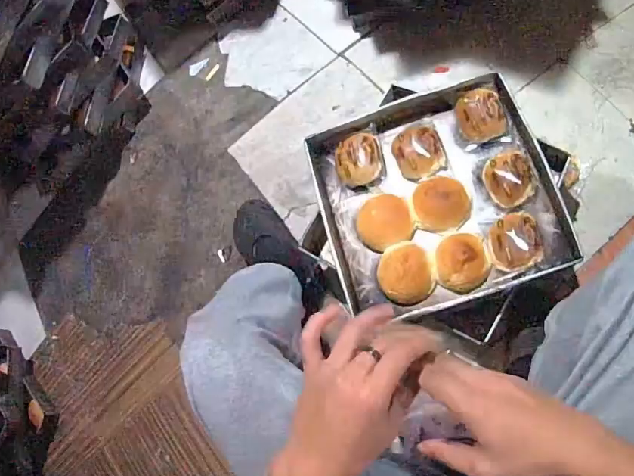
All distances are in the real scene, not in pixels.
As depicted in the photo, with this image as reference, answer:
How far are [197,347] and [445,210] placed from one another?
510 mm

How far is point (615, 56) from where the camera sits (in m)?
0.950

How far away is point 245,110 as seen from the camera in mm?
1225

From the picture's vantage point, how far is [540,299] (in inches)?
34.19

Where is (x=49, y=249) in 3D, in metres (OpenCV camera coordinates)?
(-0.914, 0.015, 1.399)

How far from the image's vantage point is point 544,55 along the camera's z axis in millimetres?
1014

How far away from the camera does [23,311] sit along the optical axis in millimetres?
1374

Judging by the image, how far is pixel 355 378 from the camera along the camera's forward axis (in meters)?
0.349

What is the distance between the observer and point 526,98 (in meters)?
1.021

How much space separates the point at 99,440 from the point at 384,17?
1.423 m

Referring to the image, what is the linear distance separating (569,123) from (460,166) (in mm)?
361

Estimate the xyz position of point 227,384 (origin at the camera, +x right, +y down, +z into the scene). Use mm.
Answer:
(-102, 161, 496)

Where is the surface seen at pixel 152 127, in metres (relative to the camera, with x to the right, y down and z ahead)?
(-0.501, -0.338, 1.325)

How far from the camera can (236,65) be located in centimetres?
127.6

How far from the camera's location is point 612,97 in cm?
92.8

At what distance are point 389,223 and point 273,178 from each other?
1.291 ft
